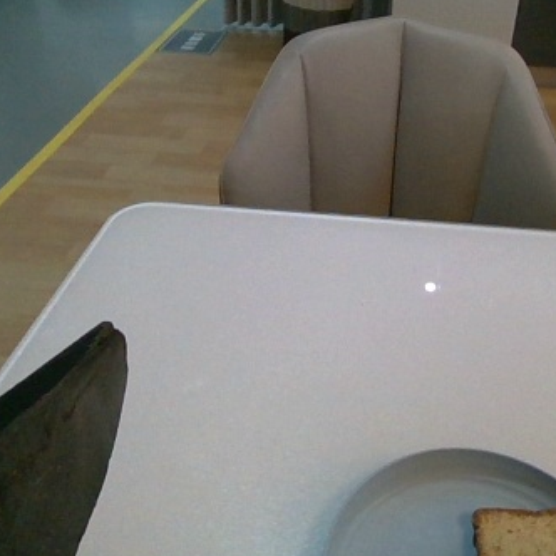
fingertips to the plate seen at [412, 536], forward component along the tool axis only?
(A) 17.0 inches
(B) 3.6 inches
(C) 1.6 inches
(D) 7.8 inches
(D)
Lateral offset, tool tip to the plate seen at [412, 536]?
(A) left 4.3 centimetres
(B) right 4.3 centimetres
(B)
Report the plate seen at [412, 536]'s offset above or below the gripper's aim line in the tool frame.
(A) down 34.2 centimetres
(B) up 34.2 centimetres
(A)
